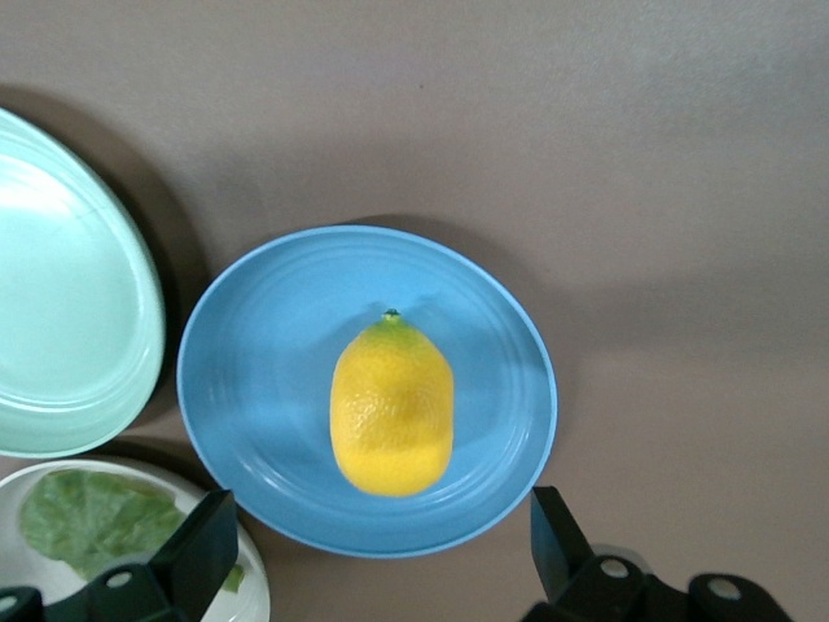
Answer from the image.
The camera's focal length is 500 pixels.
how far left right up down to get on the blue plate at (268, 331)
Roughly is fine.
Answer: 7 centimeters to the left, then 4 centimeters up.
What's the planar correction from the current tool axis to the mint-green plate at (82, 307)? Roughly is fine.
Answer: 17 centimeters to the left, then 5 centimeters up.
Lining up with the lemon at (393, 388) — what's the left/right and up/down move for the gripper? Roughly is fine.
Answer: 0 centimeters to the right, then 2 centimeters up.
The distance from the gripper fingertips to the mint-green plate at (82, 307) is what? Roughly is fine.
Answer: 22 centimeters.
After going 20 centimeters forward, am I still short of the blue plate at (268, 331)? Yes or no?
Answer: No.
